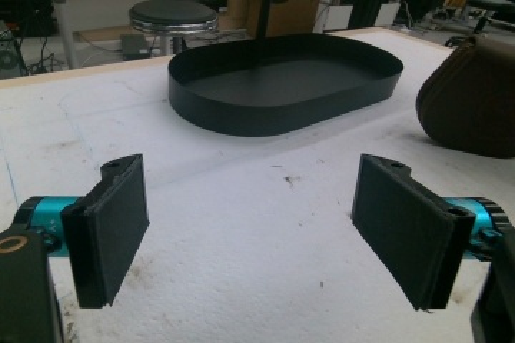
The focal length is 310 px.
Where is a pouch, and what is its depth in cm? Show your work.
Location: (481, 100)
Edges: (470, 37), (470, 152)
Span in pixels = 152 − 37 = 115 px
Real span ≈ 9.9 cm
Distance = focal length × real span / span in pixels = 310 × 9.9 / 115 = 26.7 cm
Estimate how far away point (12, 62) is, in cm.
136.2
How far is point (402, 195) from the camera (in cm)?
8.2
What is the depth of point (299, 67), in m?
0.419
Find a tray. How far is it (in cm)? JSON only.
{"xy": [285, 86], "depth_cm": 36.8}
